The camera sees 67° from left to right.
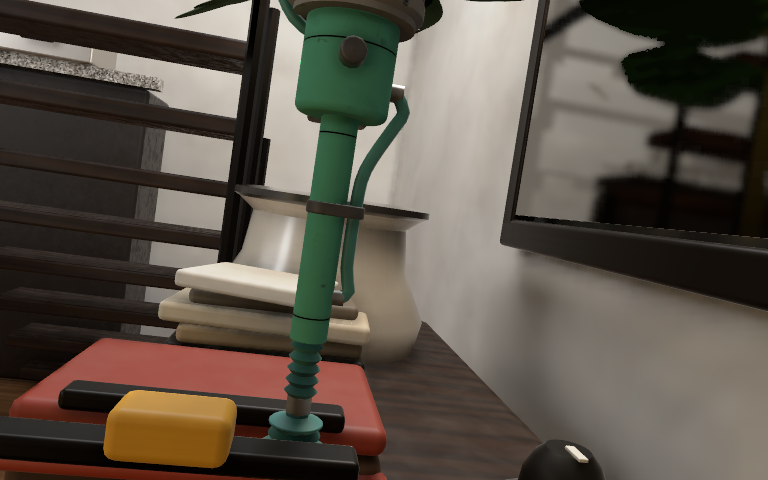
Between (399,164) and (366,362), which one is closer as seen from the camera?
(366,362)

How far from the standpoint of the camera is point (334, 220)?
0.878ft

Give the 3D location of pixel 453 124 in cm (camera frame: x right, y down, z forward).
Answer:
(24.8, -41.1, 205.3)

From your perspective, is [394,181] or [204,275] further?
[394,181]

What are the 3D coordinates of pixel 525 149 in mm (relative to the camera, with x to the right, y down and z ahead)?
(299, -191, 1219)

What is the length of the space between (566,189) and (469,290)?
0.655 meters

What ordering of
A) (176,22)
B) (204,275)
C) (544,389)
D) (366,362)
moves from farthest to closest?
(176,22) → (544,389) → (366,362) → (204,275)

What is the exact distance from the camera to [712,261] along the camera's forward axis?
24.49 inches

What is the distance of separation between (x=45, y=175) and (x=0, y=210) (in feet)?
2.422

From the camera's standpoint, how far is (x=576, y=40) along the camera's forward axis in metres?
1.041

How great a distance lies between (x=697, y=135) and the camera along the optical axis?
0.679 metres

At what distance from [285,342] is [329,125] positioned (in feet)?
1.734

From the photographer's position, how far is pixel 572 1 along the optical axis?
1081 millimetres

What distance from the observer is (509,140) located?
145.5 cm

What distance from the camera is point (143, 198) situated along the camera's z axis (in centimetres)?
266.9

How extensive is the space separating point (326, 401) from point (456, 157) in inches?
64.07

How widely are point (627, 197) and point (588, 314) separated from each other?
0.238 meters

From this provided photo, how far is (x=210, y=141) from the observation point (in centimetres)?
300.7

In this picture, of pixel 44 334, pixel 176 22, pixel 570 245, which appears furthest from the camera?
pixel 176 22

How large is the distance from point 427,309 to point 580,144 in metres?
1.170

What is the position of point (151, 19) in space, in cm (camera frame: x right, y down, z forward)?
(-117.8, -111.8, 292.1)

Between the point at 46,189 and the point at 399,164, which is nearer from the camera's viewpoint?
the point at 46,189

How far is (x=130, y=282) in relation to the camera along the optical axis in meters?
2.038
